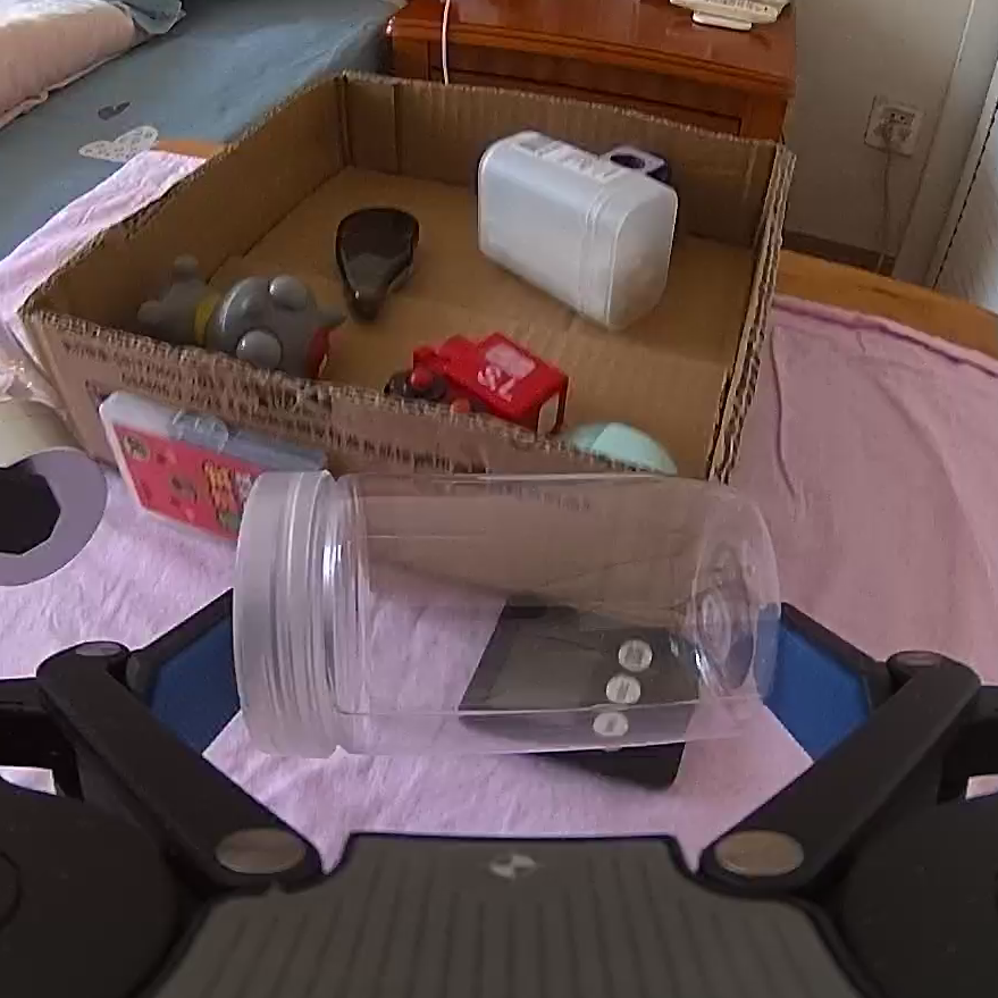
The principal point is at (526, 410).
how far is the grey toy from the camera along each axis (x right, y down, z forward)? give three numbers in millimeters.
(-92, -33, 309)
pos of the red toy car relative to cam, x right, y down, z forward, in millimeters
(-6, -12, 301)
